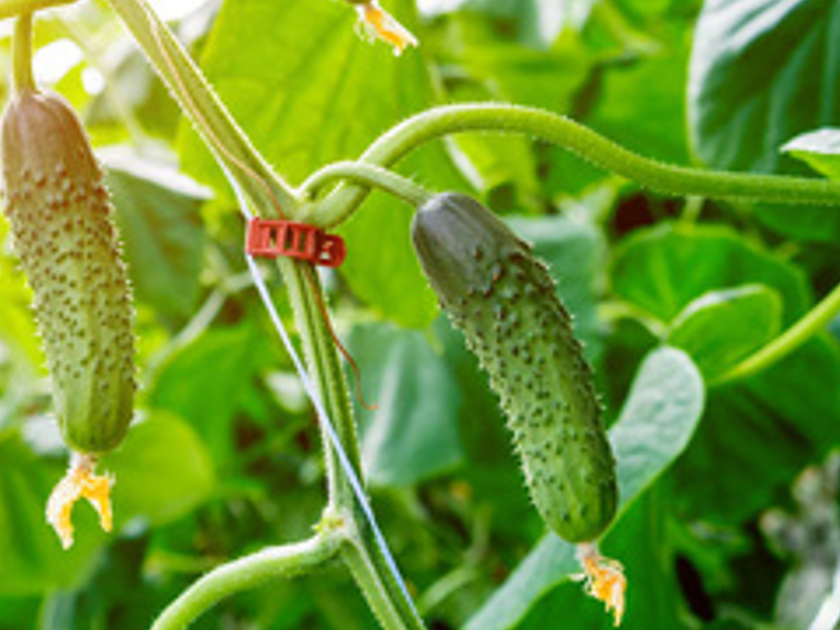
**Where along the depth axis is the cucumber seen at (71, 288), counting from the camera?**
Roughly 47.8cm.

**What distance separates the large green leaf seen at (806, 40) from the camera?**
81.6cm, roughly.

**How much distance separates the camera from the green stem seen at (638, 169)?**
51.1cm.

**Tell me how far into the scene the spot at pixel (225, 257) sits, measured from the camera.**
The camera is 110.9cm from the spot at pixel (225, 257).

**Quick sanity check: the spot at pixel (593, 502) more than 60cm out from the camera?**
No

